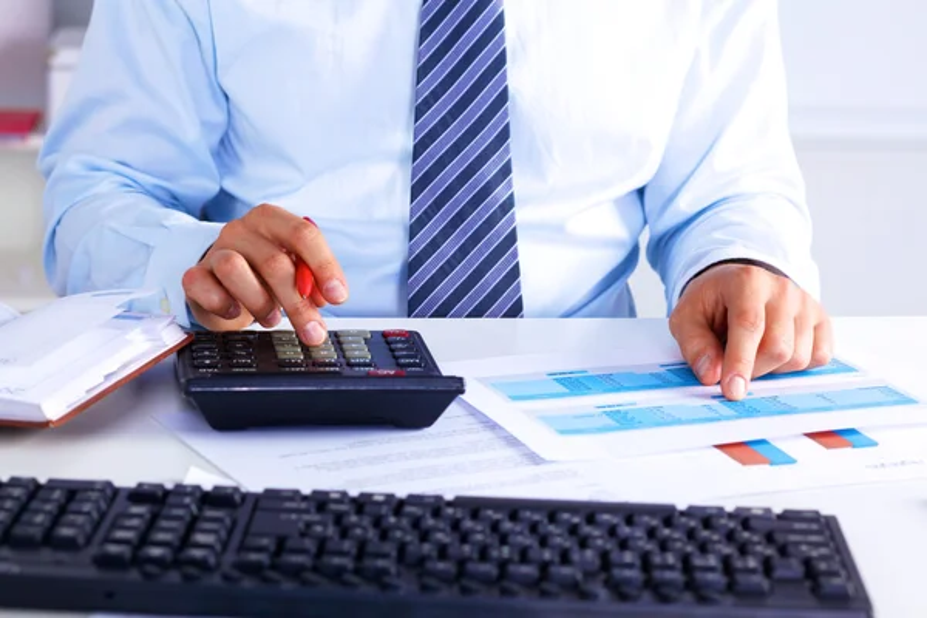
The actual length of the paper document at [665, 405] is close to 0.291 m.
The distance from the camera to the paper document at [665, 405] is 1.191 m.
